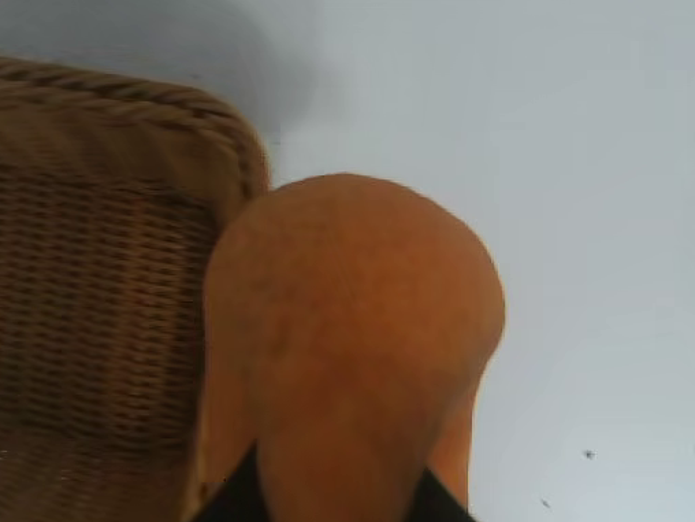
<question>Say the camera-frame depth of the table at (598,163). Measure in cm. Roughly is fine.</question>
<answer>33 centimetres</answer>
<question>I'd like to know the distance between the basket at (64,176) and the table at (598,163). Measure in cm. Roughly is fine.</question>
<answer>25 centimetres</answer>
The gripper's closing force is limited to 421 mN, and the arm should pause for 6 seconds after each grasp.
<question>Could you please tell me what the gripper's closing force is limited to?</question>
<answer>The gripper's closing force is limited to 421 mN.</answer>
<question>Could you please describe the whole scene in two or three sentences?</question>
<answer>A large, blurry, rounded orange object fills the lower middle of the view, with dark shapes at the bottom edge that are probably the gripper. To its left is a brown wicker basket, partly out of frame. Both are seen against a pale, smooth surface with a couple of small dark specks at the lower right.</answer>
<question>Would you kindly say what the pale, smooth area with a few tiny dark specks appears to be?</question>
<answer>It appears to be a flat supporting surface, probably a tabletop.</answer>
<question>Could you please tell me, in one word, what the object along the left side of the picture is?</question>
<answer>Basket</answer>
